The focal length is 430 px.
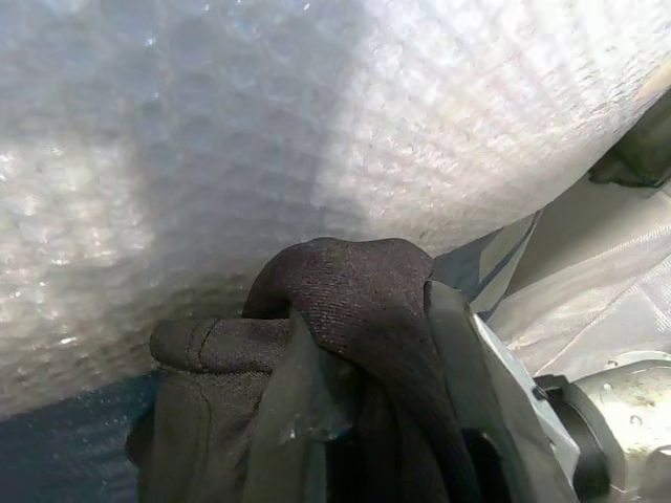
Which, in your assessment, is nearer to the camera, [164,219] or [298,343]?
[298,343]

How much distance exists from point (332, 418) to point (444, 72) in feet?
0.288

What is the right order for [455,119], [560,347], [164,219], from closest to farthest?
[164,219] → [455,119] → [560,347]

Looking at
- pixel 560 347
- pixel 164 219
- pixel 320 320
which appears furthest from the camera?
pixel 560 347

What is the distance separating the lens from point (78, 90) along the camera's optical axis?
0.068 meters

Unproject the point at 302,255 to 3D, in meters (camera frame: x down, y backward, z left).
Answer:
(0.000, -0.093, 0.008)

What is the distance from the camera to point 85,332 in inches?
4.65

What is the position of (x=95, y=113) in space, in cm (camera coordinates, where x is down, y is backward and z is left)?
(-2.4, -7.2, 4.2)

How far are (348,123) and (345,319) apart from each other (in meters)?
0.053

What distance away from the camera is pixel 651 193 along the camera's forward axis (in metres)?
0.478

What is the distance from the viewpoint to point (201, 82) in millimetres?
77

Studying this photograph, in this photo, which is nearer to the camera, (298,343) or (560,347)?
(298,343)

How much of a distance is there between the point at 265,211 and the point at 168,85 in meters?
0.044

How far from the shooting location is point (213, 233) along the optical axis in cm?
11.0

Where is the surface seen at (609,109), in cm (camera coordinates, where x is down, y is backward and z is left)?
(-6.4, -18.8, -12.1)

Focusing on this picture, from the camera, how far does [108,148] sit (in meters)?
0.078

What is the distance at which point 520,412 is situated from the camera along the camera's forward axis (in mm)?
68

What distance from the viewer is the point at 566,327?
450 millimetres

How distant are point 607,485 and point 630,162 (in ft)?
1.355

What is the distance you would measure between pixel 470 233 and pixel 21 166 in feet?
0.689

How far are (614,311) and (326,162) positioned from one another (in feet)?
1.421

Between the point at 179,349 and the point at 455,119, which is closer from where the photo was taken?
the point at 179,349

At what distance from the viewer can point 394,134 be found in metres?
0.118
